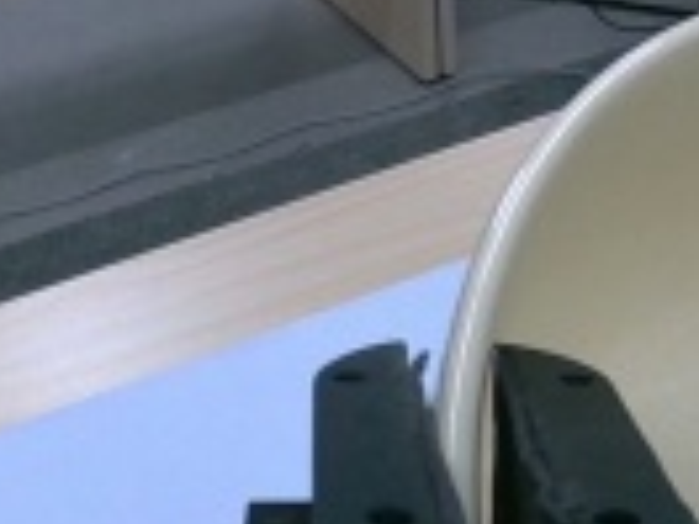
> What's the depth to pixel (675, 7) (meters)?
2.036 metres
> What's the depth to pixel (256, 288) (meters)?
0.433 metres
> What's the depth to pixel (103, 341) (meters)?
0.417 metres
